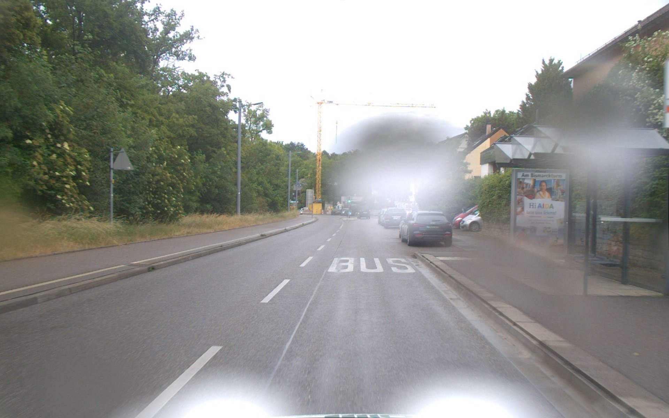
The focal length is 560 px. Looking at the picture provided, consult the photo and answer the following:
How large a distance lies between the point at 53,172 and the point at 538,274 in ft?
48.7

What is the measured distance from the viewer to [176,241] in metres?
22.4

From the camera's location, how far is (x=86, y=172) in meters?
19.2

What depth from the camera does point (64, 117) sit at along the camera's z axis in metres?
18.6

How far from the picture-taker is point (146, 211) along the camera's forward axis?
27022mm

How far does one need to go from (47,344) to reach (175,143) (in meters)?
31.7

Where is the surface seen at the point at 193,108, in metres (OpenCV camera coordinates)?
(-10.89, -6.84, 41.77)

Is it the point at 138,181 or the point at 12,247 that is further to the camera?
the point at 138,181

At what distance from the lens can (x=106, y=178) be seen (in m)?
21.2

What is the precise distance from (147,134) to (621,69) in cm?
2105

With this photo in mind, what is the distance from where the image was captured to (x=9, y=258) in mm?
12782

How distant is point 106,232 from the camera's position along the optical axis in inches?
739

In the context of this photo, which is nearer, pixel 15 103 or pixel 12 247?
pixel 12 247

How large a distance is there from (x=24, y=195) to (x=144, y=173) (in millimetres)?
9772

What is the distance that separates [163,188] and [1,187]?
11.3 metres

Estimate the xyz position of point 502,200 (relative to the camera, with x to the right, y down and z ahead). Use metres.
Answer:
(7.81, -0.23, 27.00)

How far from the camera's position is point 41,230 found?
14.8 m

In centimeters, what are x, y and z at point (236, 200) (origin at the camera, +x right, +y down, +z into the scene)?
(-777, -38, 4201)

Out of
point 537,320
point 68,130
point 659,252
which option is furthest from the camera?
point 68,130

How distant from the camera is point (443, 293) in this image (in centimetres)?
1051

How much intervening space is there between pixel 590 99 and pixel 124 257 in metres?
13.1

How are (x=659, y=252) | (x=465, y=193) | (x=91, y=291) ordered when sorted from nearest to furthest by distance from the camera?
(x=91, y=291)
(x=659, y=252)
(x=465, y=193)

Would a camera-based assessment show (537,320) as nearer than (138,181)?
Yes
